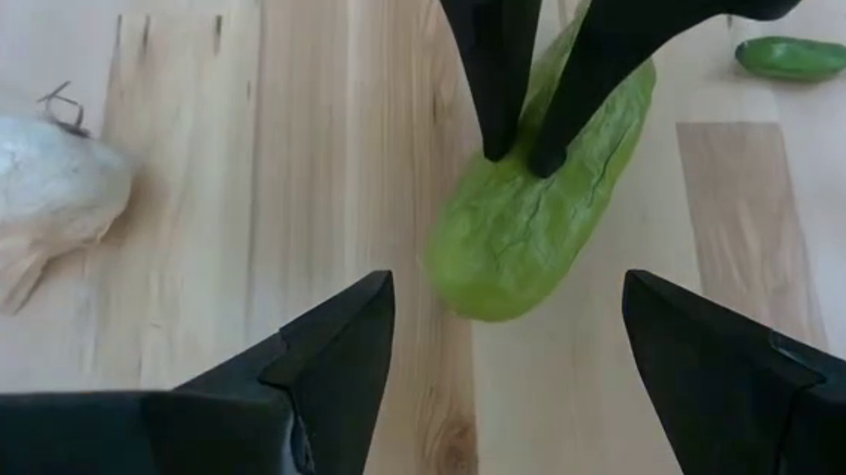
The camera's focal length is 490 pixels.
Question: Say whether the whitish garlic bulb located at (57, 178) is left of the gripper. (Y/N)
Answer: Y

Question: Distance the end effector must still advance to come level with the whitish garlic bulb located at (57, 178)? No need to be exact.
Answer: 3 centimetres forward.

